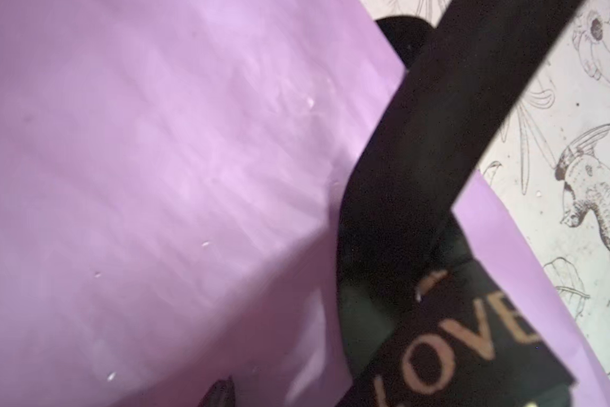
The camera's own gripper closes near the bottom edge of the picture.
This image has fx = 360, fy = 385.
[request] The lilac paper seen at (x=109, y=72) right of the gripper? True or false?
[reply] False.
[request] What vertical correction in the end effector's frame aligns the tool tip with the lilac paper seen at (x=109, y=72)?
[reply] Move the gripper 7.5 centimeters up.
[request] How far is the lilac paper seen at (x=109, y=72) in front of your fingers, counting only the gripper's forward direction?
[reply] That'd be 2.6 centimeters.
